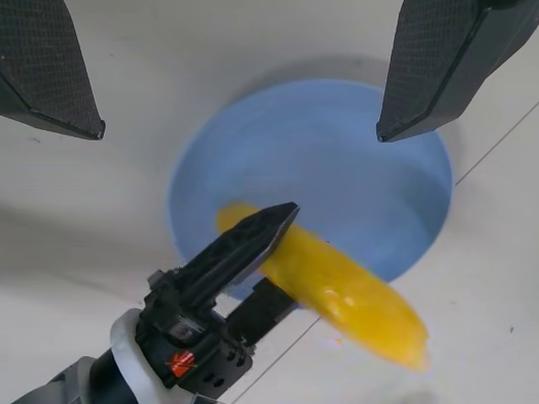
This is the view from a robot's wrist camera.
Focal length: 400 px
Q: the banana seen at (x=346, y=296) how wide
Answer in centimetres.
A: 3.2 cm
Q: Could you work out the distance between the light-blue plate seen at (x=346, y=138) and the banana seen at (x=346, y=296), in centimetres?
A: 10.2 cm
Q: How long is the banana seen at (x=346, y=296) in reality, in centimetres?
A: 8.9 cm
